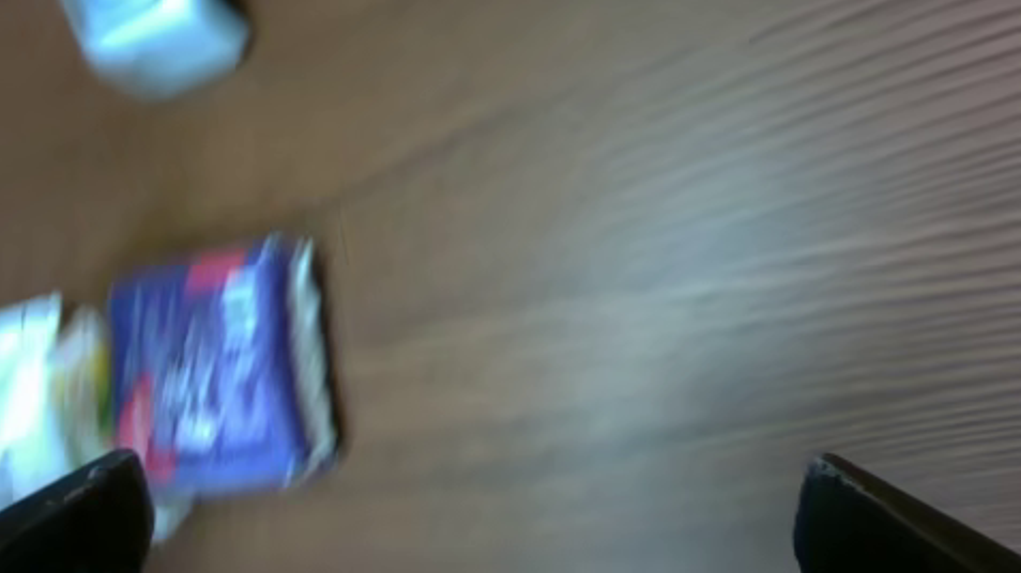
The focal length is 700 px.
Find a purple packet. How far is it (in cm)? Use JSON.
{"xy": [221, 388], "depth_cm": 38.5}
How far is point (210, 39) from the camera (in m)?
0.452
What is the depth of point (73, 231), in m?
0.521
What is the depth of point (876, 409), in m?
0.324
